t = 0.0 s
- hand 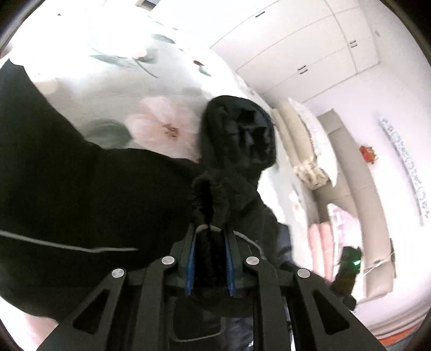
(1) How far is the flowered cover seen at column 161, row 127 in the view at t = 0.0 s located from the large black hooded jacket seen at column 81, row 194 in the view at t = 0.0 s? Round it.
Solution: 0.22 m.
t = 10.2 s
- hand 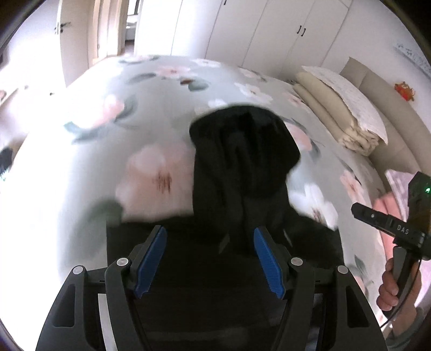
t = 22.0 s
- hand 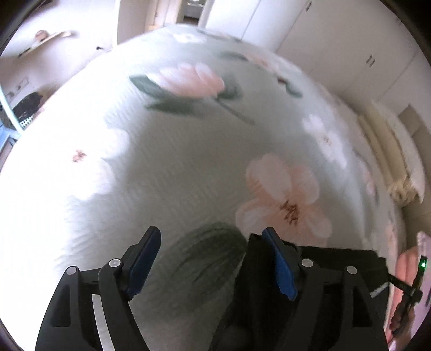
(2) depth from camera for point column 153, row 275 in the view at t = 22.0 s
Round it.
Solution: 0.14 m.
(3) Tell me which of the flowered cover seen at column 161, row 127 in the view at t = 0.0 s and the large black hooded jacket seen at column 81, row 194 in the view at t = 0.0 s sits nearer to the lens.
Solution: The large black hooded jacket.
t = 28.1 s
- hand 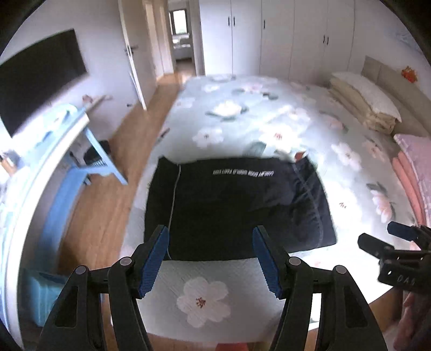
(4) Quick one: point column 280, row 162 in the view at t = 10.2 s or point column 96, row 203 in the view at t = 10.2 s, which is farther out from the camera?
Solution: Point column 280, row 162 in the view at t = 10.2 s.
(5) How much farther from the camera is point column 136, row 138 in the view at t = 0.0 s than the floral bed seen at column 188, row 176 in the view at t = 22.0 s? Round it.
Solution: 0.06 m.
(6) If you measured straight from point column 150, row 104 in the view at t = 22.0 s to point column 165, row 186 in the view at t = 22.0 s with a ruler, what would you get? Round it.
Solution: 0.14 m.
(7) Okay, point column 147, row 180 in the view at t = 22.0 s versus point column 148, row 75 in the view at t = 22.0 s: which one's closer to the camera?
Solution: Point column 147, row 180 in the view at t = 22.0 s.
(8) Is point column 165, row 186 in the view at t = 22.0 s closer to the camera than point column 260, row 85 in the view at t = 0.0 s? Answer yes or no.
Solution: Yes.
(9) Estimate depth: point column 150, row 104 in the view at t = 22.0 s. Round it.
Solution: 0.23 m.
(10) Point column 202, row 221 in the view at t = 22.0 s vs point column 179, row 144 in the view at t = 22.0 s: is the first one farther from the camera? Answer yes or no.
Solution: No.
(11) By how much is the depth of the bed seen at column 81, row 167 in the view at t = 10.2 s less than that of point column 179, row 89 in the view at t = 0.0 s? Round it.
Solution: 0.11 m.
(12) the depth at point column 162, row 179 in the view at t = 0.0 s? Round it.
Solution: 0.21 m.
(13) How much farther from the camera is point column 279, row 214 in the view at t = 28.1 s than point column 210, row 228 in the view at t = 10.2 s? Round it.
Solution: 0.14 m.
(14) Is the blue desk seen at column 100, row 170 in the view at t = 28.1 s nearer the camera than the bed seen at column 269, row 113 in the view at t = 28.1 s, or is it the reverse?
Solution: The bed.
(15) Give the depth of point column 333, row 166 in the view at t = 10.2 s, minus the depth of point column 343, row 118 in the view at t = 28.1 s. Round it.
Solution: -0.27 m.
